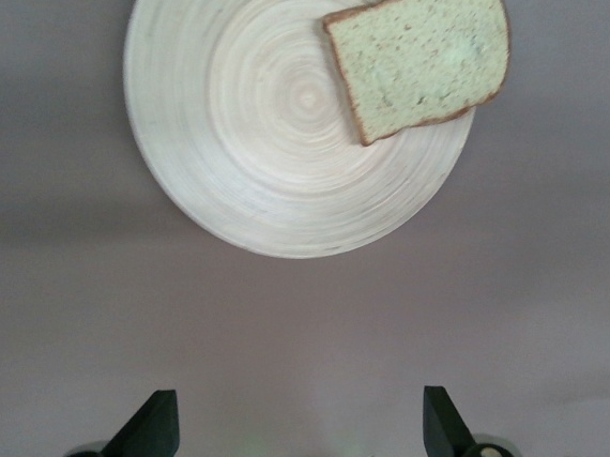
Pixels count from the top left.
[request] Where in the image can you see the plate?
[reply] <250, 118>
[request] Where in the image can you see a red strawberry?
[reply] I don't see a red strawberry.
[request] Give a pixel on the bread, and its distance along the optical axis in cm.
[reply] <422, 58>, 35.2 centimetres
